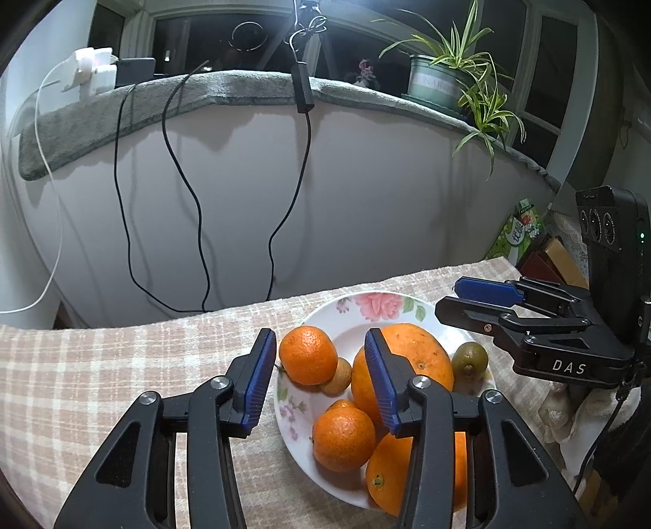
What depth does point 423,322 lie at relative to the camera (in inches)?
8.29

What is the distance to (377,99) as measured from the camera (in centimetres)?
28.3

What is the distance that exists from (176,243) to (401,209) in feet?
1.321

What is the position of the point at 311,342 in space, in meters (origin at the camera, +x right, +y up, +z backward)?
(-0.005, -0.040, -0.138)

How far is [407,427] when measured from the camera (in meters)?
0.063

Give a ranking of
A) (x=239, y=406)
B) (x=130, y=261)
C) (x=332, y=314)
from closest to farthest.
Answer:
(x=239, y=406)
(x=332, y=314)
(x=130, y=261)

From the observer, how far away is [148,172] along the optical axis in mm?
247

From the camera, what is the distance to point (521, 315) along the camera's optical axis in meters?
0.278

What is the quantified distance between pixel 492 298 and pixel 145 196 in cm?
40.4

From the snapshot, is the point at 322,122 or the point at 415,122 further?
the point at 415,122

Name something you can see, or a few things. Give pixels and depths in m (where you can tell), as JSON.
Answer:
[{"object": "ledge before dark windows", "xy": [230, 87]}, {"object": "small tan fruit", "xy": [337, 376], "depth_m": 0.155}, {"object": "greenish-brown fruit", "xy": [469, 359], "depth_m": 0.155}, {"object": "grey-green plush runner", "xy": [158, 105], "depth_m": 0.191}, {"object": "pale curved wall", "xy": [366, 203], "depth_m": 0.419}, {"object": "white floral-print plate", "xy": [387, 305], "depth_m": 0.213}]

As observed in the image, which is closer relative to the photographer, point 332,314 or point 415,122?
point 332,314

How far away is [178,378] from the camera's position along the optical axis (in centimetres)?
15.7

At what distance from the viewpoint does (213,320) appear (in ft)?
0.675

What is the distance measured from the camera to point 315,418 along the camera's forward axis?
0.143 meters

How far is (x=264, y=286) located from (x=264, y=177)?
217 mm

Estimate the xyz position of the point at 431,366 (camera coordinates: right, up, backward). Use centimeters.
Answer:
(6.7, -5.8, -13.4)

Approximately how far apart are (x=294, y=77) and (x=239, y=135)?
0.100 metres
